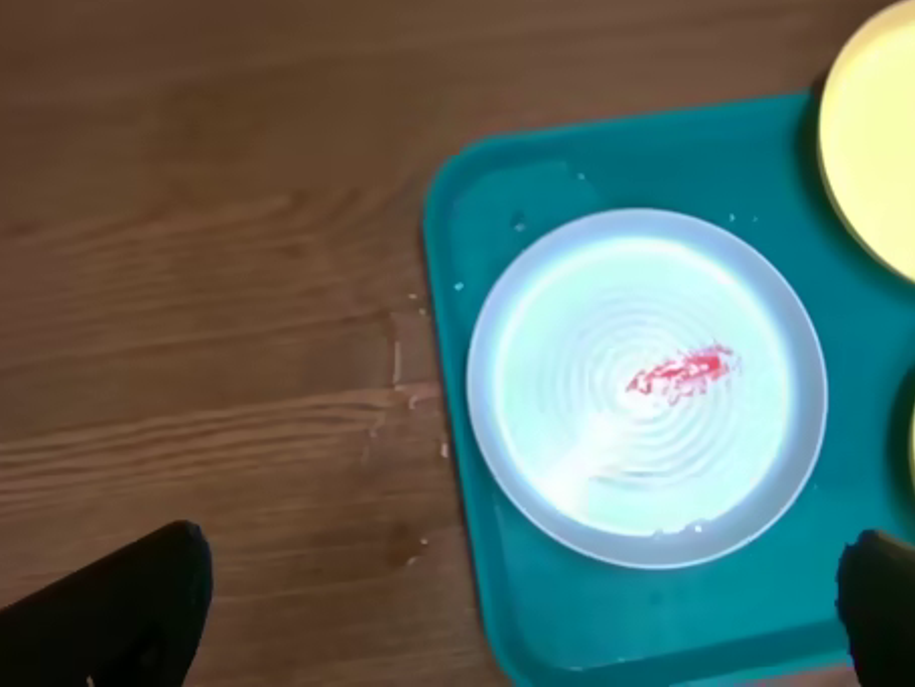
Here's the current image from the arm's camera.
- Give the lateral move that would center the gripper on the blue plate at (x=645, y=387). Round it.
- Probably 6 centimeters to the right.
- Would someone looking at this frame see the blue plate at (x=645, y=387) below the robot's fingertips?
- No.
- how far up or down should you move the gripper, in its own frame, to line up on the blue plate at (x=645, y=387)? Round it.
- It's 11 centimeters down in the gripper's frame.
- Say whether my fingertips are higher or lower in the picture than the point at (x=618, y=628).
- In the picture, the fingertips appear higher than the point at (x=618, y=628).
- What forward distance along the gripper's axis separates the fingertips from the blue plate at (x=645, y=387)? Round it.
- 23 centimeters or so.
